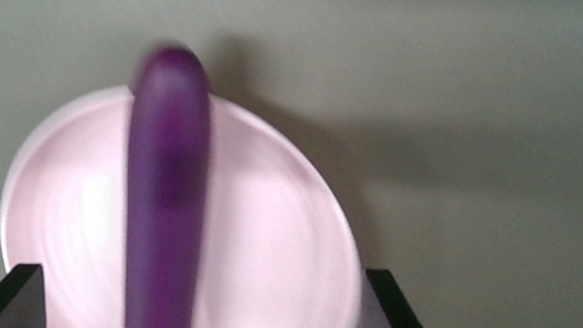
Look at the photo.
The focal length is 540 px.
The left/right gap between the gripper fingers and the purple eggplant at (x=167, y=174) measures 0.020 meters to the left.
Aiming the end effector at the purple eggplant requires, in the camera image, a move up.
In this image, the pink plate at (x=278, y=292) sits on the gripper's right.
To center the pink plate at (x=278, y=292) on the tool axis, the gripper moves 0.032 meters to the right and 0.056 meters down.
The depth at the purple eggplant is 0.232 meters.
